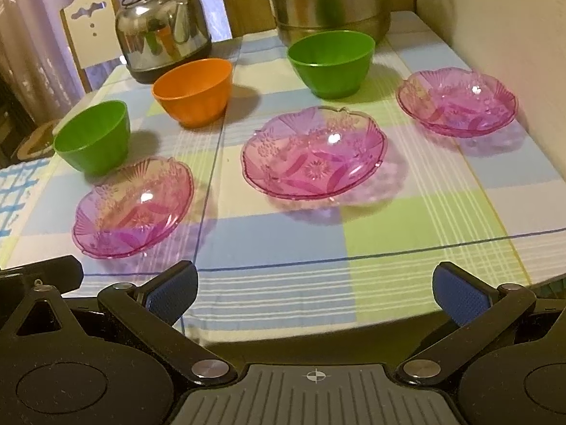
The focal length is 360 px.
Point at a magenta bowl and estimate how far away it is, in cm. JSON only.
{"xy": [322, 152], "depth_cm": 49.3}
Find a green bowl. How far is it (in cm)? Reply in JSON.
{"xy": [322, 66], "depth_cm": 53.1}
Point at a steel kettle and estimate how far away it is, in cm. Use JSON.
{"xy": [162, 29], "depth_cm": 70.2}
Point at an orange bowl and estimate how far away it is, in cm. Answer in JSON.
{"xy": [191, 97], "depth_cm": 54.0}
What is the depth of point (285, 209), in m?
0.43
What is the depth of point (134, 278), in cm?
37.6
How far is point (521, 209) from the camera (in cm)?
36.8
